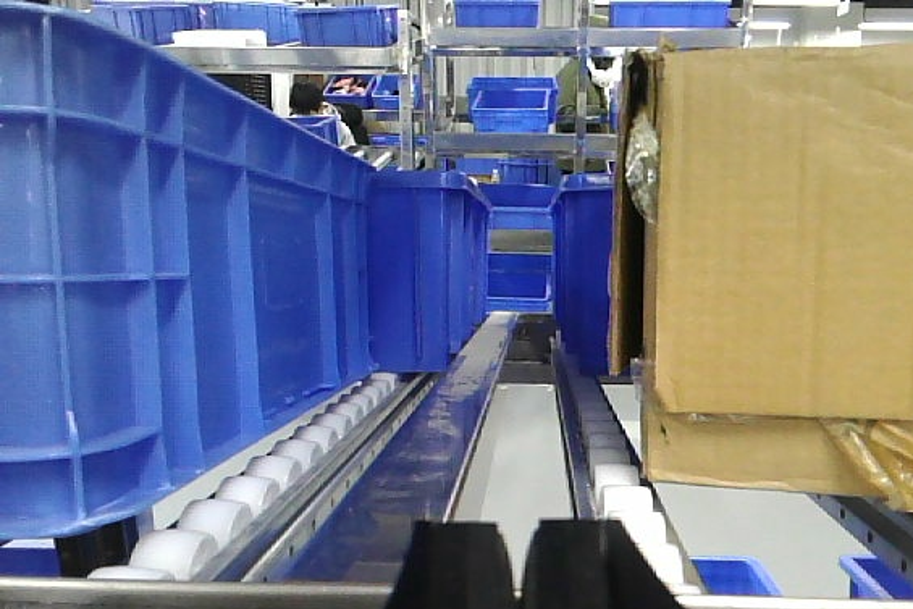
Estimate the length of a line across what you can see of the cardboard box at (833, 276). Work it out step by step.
Real size ≈ 19.1 cm
Opposite edges: (833, 49), (833, 495)
Size in pixels = 495 - 49 = 446 px
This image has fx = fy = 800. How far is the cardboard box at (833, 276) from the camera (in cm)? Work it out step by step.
Depth = focal length × real size / size in pixels = 800 × 19.1 / 446 = 34.3 cm
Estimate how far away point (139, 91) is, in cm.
27.6
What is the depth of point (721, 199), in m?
0.339
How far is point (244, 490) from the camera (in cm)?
35.0
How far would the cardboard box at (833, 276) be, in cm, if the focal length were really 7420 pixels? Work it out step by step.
Depth = focal length × real size / size in pixels = 7420 × 19.1 / 446 = 317.8 cm
